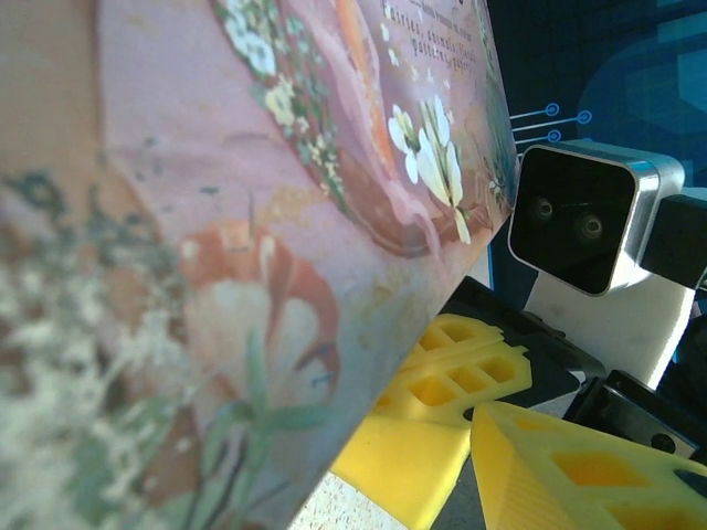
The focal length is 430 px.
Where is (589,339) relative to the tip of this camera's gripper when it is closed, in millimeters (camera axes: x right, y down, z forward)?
(79, -9, 53)

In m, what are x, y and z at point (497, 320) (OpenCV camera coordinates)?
(0.052, 0.020, 0.154)

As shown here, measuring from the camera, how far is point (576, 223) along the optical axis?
0.441ft

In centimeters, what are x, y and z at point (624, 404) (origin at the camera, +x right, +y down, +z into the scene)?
(8.4, 4.3, 13.1)

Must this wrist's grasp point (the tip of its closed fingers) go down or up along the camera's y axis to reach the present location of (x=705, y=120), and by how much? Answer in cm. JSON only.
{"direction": "up", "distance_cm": 20.9}

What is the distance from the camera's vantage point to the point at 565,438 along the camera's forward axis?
2.82 inches

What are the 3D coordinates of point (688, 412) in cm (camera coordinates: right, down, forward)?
(9.7, 4.3, 12.3)

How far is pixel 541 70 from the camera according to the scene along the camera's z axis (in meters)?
0.598

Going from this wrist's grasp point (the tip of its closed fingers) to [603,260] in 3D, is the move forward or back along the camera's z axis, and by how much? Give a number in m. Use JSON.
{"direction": "forward", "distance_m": 0.035}

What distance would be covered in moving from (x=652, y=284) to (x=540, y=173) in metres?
0.049

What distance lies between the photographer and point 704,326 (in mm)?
176

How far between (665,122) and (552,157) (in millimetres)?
539

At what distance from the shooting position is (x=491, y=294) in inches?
6.50

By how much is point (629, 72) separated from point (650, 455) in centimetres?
63.9

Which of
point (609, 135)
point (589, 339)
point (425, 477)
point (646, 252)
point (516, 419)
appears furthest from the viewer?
point (609, 135)

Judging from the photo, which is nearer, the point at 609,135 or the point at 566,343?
the point at 566,343

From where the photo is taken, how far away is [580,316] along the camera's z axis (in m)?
0.148

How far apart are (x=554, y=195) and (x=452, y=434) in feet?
0.278

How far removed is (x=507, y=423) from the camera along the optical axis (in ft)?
0.255

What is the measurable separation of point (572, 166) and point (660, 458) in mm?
93

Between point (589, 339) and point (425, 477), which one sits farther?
point (589, 339)

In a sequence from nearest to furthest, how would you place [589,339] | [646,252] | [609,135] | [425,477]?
1. [425,477]
2. [646,252]
3. [589,339]
4. [609,135]

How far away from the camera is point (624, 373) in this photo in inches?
5.39

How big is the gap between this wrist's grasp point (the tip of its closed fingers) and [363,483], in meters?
0.024

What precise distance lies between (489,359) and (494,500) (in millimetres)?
49

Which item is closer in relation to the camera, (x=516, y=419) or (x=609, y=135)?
(x=516, y=419)

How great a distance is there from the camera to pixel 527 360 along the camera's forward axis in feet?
0.409
